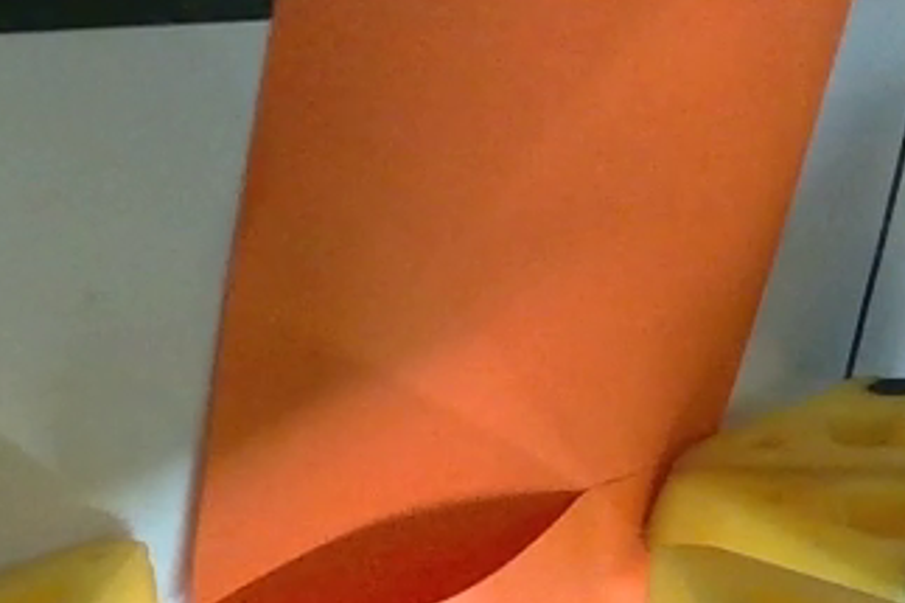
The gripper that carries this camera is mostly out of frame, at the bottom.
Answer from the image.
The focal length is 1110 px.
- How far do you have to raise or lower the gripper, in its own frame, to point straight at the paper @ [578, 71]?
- The gripper should go 32 mm up.
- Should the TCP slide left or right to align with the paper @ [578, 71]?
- From what I can see, right.
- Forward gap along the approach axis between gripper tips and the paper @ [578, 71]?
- 41 mm or so.
